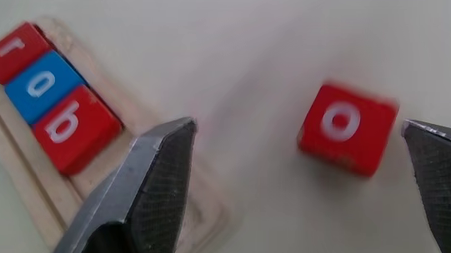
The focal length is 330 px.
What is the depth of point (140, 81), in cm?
16.8
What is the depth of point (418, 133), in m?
0.09
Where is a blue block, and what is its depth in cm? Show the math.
Pixel: (50, 79)
Edges: (16, 107), (68, 64)
Size in pixels = sqrt((68 - 16)**2 + (107 - 64)**2) = 67 px
Real size ~ 3.2 cm
Distance from the camera = focal length * real size / size in pixels = 330 * 3.2 / 67 = 15.8 cm
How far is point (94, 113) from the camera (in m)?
0.15
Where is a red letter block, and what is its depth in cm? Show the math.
Pixel: (346, 127)
Edges: (309, 112), (387, 141)
Size in pixels = sqrt((387 - 309)**2 + (141 - 112)**2) = 83 px
Real size ~ 3.0 cm
Distance from the camera = focal length * real size / size in pixels = 330 * 3.0 / 83 = 11.9 cm
